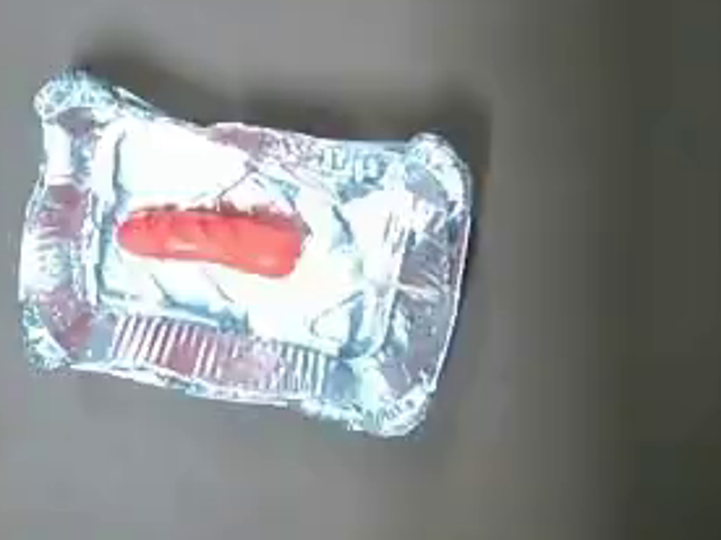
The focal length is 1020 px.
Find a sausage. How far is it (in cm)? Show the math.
Location: (212, 241)
Endpoints: (122, 220), (300, 249)
Apparent span = sqrt((300 - 122)^2 + (249 - 220)^2) = 180 px
Actual span ≈ 9.4 cm
Depth = focal length * actual span / apparent span = 1020 * 9.4 / 180 = 53.3 cm
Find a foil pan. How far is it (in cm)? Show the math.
Location: (66, 290)
Endpoints: (27, 217), (461, 295)
Apparent span = sqrt((461 - 27)^2 + (295 - 217)^2) = 441 px
Actual span ≈ 22.3 cm
Depth = focal length * actual span / apparent span = 1020 * 22.3 / 441 = 51.6 cm
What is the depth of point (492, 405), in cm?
56.7
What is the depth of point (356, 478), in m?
0.584
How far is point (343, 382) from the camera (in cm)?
53.8
